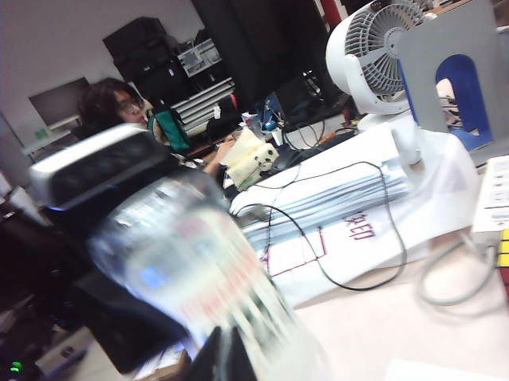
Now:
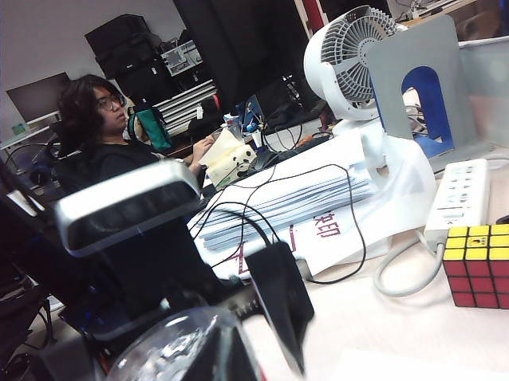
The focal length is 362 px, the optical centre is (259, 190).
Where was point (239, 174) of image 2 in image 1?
[262, 173]
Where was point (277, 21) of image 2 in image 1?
[296, 15]
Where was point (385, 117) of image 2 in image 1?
[418, 110]
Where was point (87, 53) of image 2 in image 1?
[105, 57]
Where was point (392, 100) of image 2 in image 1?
[426, 91]
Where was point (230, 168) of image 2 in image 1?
[252, 168]
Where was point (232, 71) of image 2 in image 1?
[252, 68]
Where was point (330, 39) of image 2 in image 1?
[355, 30]
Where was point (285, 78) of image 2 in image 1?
[305, 73]
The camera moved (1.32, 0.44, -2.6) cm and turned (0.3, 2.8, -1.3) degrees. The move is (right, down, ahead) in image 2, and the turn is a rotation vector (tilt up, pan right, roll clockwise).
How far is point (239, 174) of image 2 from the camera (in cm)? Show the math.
Same point in image 1: (262, 173)
Lens distortion: small
Without the rotation = (262, 173) rotated by (-0.3, -2.8, 1.3) degrees = (245, 175)
Parallax in x = 245 - 239 = 6 px, too small to triangulate
Depth: about 91.2 cm
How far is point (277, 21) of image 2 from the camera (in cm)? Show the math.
Same point in image 1: (296, 15)
Lens distortion: small
Without the rotation = (296, 15) rotated by (-0.3, -2.8, 1.3) degrees = (282, 19)
Parallax in x = 282 - 277 = 5 px, too small to triangulate
Depth: about 109.8 cm
